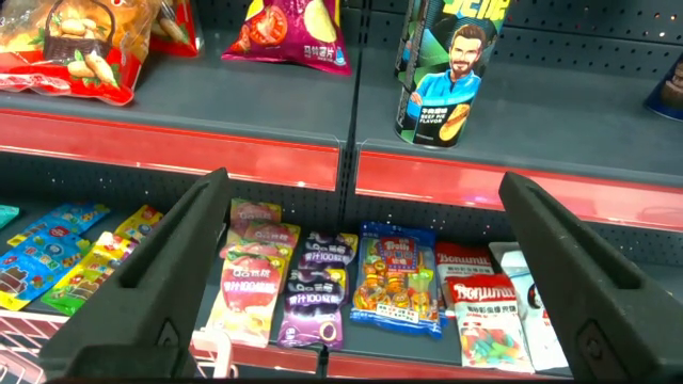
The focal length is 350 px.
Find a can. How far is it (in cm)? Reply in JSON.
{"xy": [459, 26], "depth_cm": 26.0}
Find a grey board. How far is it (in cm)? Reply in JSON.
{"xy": [281, 101], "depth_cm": 36.9}
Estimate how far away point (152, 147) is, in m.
0.32
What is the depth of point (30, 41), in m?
0.34
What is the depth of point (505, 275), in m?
0.69
